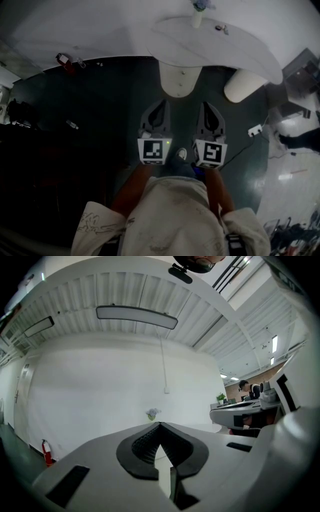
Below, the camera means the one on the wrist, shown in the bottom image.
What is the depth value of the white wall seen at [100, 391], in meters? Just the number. 0.90
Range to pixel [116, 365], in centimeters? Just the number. 109
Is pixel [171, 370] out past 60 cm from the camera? Yes.
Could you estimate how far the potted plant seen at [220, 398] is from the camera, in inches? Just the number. 62
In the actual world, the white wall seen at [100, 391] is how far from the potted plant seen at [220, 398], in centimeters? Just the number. 247
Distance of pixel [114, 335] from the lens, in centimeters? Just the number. 127
